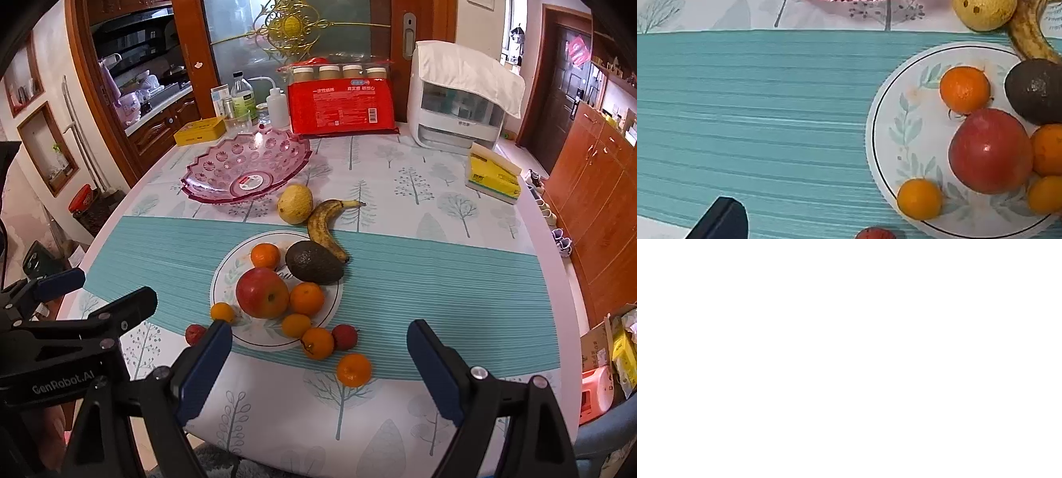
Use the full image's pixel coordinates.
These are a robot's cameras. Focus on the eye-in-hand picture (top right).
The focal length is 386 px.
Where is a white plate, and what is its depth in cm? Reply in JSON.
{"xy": [899, 120], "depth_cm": 35.1}
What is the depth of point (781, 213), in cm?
30.6
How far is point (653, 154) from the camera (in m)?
0.336
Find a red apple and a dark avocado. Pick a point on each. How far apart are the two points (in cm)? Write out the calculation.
Red apple: pixel (990, 149), depth ≈ 27.1 cm
Dark avocado: pixel (1046, 92), depth ≈ 31.5 cm
Difference across the image ≈ 7.3 cm
Depth difference = 31.5 - 27.1 = 4.4 cm
Total distance = √(difference across the image² + depth difference²) = √(7.3² + 4.4²) = 8.5 cm
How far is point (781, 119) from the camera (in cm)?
35.5
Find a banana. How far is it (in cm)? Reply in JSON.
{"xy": [1034, 32], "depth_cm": 36.3}
